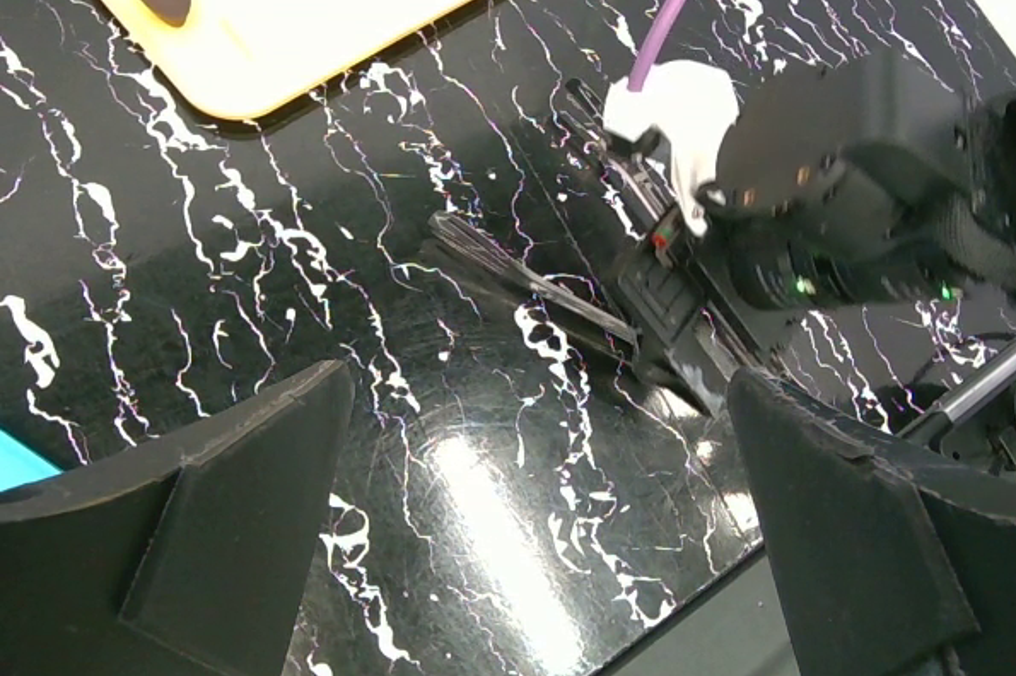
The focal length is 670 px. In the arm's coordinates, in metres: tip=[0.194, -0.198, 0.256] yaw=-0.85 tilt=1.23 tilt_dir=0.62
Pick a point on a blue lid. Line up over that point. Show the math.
Blue lid: pixel (21, 465)
Spot straight below the gripper: (423, 477)
Offset right in the image ≈ -0.192 m
Offset up in the image ≈ -0.002 m
Image right, in the arm's axes = (cos(yaw), sin(yaw)) = (cos(-0.85), sin(-0.85)) = (0.660, -0.751)
Image up, in the arm's axes = (-sin(yaw), cos(yaw)) = (0.751, 0.660)
Move = offset right × image right + offset up × image up = -0.192 × (0.660, -0.751) + (-0.002) × (0.751, 0.660) = (-0.128, 0.143) m
Target = tip + move = (0.194, -0.198) + (-0.128, 0.143) = (0.066, -0.055) m
Distance to move = √((-0.128)² + 0.143²) = 0.192 m
Lined up before the move (within 0.02 m)? 0.192 ≥ 0.02, so no
